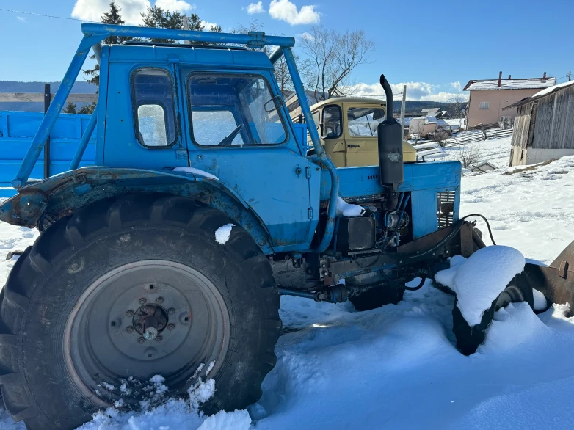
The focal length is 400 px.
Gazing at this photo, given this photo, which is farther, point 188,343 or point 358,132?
point 358,132

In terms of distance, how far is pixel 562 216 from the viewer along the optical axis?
755 cm

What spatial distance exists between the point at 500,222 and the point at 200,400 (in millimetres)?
6787

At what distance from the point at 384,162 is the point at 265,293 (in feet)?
5.44

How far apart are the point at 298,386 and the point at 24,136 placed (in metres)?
5.26

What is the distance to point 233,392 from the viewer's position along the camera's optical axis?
235cm

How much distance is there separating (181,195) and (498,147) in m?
27.9

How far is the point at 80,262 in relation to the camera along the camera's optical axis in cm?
206

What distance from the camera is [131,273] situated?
2.33 m

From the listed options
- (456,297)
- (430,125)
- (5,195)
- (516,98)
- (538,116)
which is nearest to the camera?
(456,297)

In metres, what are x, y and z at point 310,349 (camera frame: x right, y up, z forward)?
(0.19, -1.05, 3.11)

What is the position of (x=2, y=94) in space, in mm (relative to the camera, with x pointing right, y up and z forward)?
(-5037, 2138, 7034)

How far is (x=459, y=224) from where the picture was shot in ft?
12.0

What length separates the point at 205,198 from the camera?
257 cm

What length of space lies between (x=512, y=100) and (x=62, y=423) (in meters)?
51.4

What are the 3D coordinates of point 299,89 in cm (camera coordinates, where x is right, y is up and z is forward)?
(9, 92, 292)

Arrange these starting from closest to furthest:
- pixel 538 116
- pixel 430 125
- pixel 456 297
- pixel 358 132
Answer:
pixel 456 297 < pixel 358 132 < pixel 538 116 < pixel 430 125

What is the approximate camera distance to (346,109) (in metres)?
7.51

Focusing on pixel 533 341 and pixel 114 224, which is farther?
pixel 533 341

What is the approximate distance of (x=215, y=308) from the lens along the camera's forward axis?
2.38 meters

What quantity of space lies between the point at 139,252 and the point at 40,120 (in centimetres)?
460

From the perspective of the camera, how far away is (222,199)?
8.64ft

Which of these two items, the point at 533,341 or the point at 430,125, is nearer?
the point at 533,341
